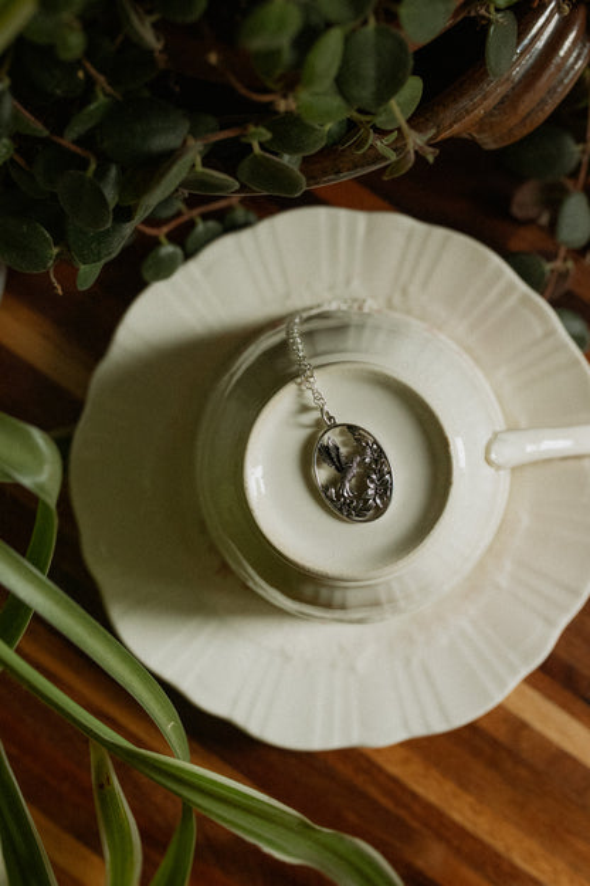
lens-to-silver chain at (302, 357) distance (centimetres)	31
